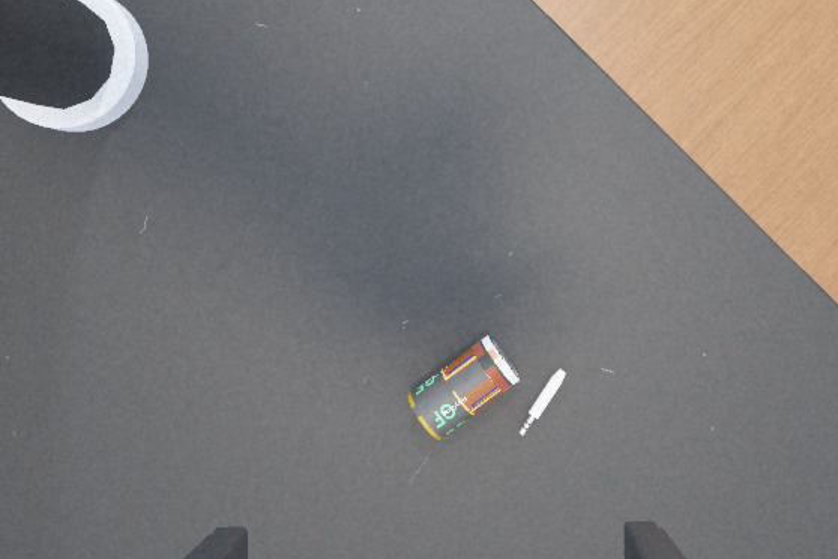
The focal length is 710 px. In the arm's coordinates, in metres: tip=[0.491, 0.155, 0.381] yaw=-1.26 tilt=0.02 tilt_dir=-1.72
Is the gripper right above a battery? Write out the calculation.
Battery: at (463, 388)
Where the gripper would land: (459, 328)
Offset right in the image ~ 0.002 m
Offset up in the image ~ -0.030 m
Image right, in the arm's axes = (cos(yaw), sin(yaw)) = (cos(-1.26), sin(-1.26)) = (0.306, -0.952)
Image up, in the arm's axes = (-sin(yaw), cos(yaw)) = (0.952, 0.306)
Move = offset right * image right + offset up * image up = 0.002 * (0.306, -0.952) + (-0.030) * (0.952, 0.306) = (-0.028, -0.011) m
Goal = tip + move = (0.491, 0.155) + (-0.028, -0.011) = (0.463, 0.144) m
Distance to move = sqrt((-0.028)**2 + (-0.011)**2) = 0.030 m
Lined up (within 0.02 m)? 0.030 >= 0.02, so no
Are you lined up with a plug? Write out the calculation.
Plug: at (544, 398)
Where the gripper would land: (459, 328)
Offset right in the image ~ 0.052 m
Offset up in the image ~ -0.043 m
Image right, in the arm's axes = (cos(yaw), sin(yaw)) = (cos(-1.26), sin(-1.26)) = (0.306, -0.952)
Image up, in the arm's axes = (-sin(yaw), cos(yaw)) = (0.952, 0.306)
Move = offset right * image right + offset up * image up = 0.052 * (0.306, -0.952) + (-0.043) * (0.952, 0.306) = (-0.025, -0.063) m
Goal = tip + move = (0.491, 0.155) + (-0.025, -0.063) = (0.466, 0.092) m
Distance to move = sqrt((-0.025)**2 + (-0.063)**2) = 0.068 m
Lined up (within 0.02 m)? 0.068 >= 0.02, so no
